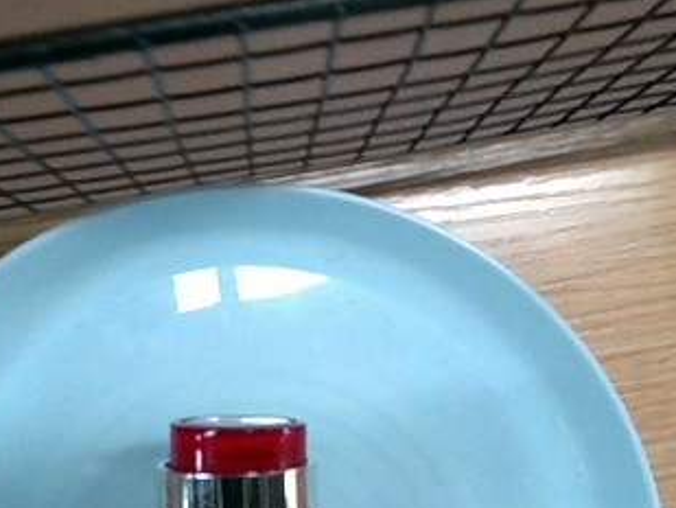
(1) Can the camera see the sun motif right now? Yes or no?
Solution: No.
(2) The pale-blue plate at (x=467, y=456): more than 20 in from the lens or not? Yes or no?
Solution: No.
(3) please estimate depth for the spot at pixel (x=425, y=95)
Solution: 6.6 in.
